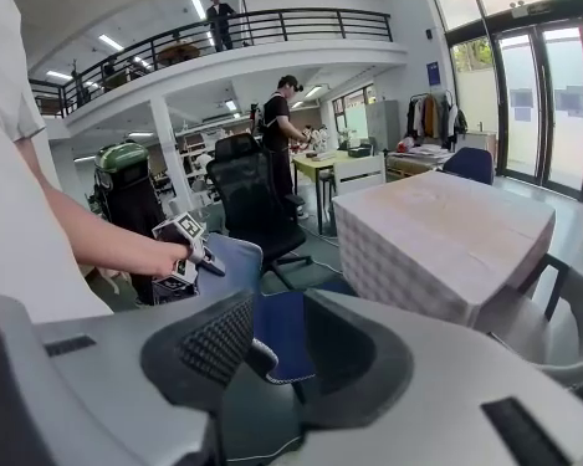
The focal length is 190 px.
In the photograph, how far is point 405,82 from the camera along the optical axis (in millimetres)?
3024

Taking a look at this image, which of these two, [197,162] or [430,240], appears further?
[197,162]

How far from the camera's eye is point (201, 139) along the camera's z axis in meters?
3.182

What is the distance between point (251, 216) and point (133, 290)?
1.537m

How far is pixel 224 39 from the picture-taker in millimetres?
2284

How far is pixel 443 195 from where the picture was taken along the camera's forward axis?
0.657 metres

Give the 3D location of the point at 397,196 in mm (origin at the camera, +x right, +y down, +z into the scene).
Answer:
(449, -141, 734)

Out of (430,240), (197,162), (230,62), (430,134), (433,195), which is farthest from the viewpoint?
(197,162)

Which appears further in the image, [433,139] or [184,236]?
[433,139]

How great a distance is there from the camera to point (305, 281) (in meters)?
1.466

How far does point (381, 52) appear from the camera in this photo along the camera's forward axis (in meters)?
2.646

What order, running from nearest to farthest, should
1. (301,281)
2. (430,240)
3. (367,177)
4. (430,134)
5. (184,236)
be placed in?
(184,236) → (430,240) → (367,177) → (301,281) → (430,134)

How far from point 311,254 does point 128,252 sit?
1.565 m

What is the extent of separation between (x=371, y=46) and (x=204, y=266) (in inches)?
184.25

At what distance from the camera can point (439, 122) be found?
2517 millimetres

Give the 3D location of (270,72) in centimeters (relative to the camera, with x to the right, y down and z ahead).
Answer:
(-38.7, -307.9, 283.1)

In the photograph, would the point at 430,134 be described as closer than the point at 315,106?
Yes

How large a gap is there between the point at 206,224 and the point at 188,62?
283.3cm

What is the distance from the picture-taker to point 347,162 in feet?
3.599

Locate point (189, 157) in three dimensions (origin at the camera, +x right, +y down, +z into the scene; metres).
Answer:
(-2.123, -1.522, 3.377)

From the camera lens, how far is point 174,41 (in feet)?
6.989

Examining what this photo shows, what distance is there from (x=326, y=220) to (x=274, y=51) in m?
3.030

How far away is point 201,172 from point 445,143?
15.468 ft
